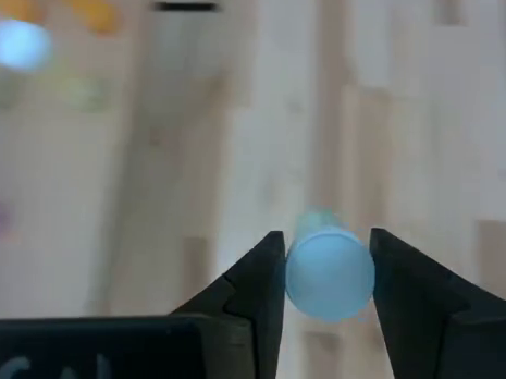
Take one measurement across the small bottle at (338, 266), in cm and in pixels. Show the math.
Real span ≈ 2.3 cm
Edge pixels: (286, 266), (373, 266)
Apparent span = 373 − 286 = 87 px
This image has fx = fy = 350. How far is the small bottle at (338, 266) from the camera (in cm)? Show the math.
Depth = focal length × real span / apparent span = 350 × 2.3 / 87 = 9.3 cm
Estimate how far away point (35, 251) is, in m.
0.218
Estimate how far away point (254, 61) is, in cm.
40.8
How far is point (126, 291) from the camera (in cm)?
35.4
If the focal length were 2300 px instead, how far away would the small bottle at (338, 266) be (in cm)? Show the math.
Depth = focal length × real span / apparent span = 2300 × 2.3 / 87 = 60.8 cm
